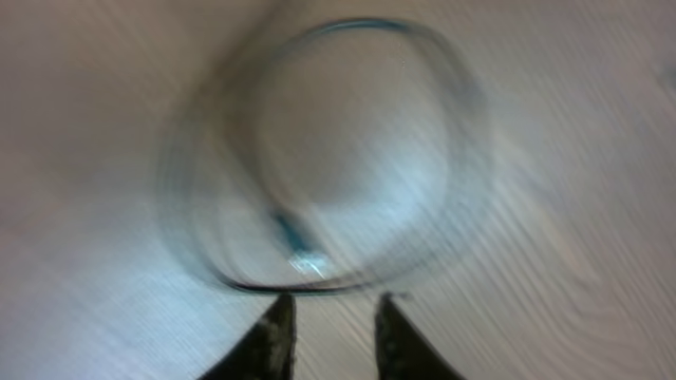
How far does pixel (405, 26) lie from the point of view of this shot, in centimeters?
I'd estimate 19.5 cm.
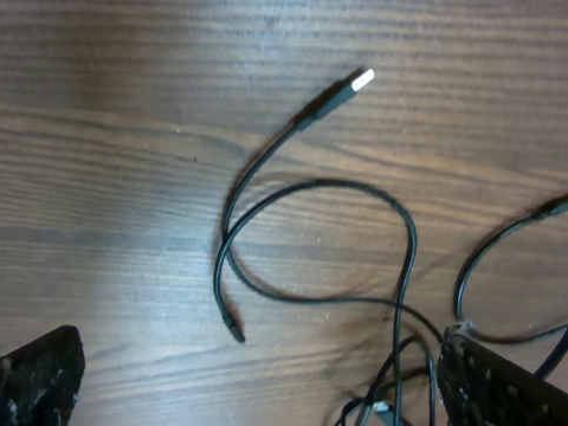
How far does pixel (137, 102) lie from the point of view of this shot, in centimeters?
I'd estimate 19.9 cm.
